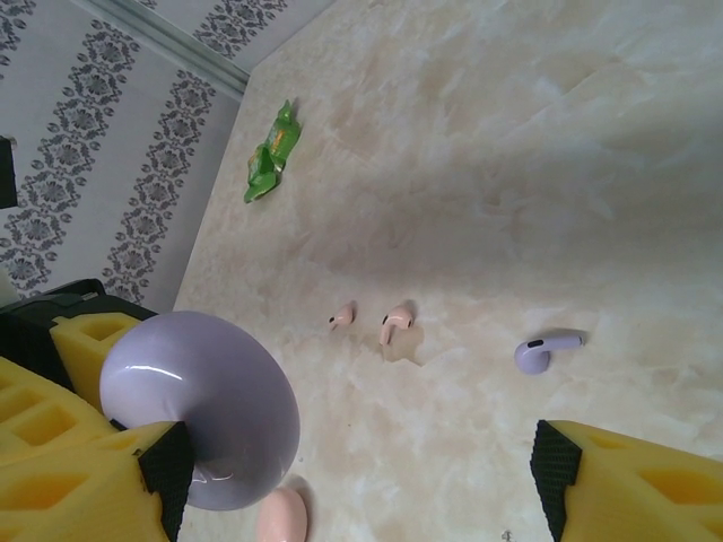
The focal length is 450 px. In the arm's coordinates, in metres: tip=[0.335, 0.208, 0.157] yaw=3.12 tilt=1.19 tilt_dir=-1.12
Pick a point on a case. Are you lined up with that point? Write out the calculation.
Case: at (203, 407)
Going straight down, the gripper lands at: (634, 481)
Error right in the image ≈ -0.016 m
Error up in the image ≈ 0.006 m
Image right, in the arm's axes = (cos(yaw), sin(yaw)) = (cos(3.12), sin(3.12)) = (-1.000, 0.022)
Image up, in the arm's axes = (-sin(yaw), cos(yaw)) = (-0.022, -1.000)
Move = error right × image right + error up × image up = -0.016 × (-1.000, 0.022) + 0.006 × (-0.022, -1.000) = (0.016, -0.006) m
Goal = tip + move = (0.335, 0.208) + (0.016, -0.006) = (0.351, 0.202) m
Length of the move = √(0.016² + (-0.006)²) = 0.017 m
Lined up (within 0.02 m)? 0.017 < 0.02, so yes
